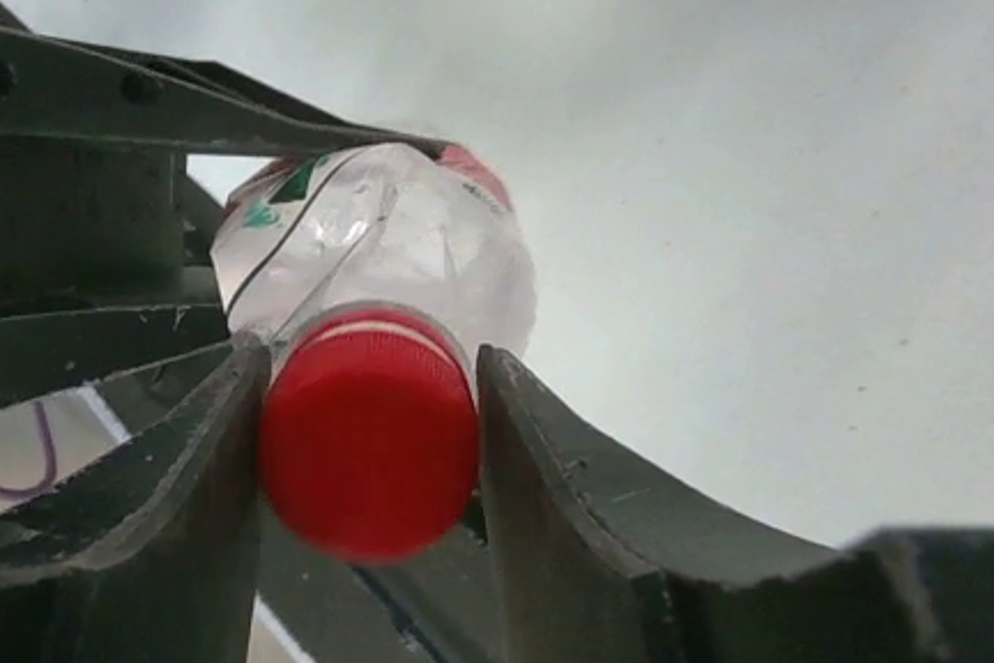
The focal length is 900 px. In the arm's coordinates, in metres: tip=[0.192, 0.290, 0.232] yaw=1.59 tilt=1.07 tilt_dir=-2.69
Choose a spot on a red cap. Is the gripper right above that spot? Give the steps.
Red cap: at (364, 431)
Where the gripper would land: (752, 323)
Error right in the picture: about 0.016 m (measured parallel to the ground, though from here the point appears left of the landing spot)
Error up in the picture: about -0.007 m
Picture right, in the arm's axes = (cos(yaw), sin(yaw)) = (cos(1.59), sin(1.59)) = (-0.019, 1.000)
Picture up, in the arm's axes = (-sin(yaw), cos(yaw)) = (-1.000, -0.019)
Move = error right * picture right + error up * picture up = 0.016 * (-0.019, 1.000) + (-0.007) * (-1.000, -0.019) = (0.007, 0.016) m
Target = tip + move = (0.192, 0.290) + (0.007, 0.016) = (0.199, 0.306) m
Length of the move = sqrt(0.007^2 + 0.016^2) = 0.017 m
Lined up (within 0.02 m)? 0.017 < 0.02, so yes
